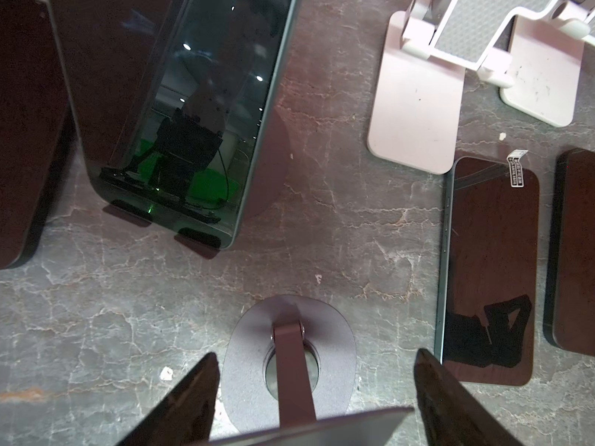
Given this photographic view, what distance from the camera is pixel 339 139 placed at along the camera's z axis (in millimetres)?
178

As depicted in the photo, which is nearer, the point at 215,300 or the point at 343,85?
the point at 215,300

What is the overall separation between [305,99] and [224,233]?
11.1 cm

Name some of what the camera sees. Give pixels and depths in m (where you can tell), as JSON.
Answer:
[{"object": "dark stand", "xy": [267, 165]}, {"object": "phone", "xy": [178, 116], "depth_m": 0.093}]

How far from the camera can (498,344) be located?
0.538 ft

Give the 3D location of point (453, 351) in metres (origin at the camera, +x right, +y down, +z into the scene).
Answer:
(0.106, 0.081, 0.162)

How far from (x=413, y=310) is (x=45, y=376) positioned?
8.72 inches

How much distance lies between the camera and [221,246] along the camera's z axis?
13.2 cm

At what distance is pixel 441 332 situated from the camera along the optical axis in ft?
0.539

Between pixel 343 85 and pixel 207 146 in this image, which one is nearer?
pixel 207 146

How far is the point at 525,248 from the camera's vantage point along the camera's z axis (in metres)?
0.172

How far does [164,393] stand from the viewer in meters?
0.154

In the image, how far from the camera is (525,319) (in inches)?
6.58

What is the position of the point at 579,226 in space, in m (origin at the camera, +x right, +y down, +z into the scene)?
(0.219, 0.003, 0.178)

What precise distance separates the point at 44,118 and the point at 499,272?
0.307m

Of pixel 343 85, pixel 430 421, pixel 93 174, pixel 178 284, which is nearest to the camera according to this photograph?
pixel 430 421

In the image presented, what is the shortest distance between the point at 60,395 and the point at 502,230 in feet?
0.964

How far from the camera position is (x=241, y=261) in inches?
6.49
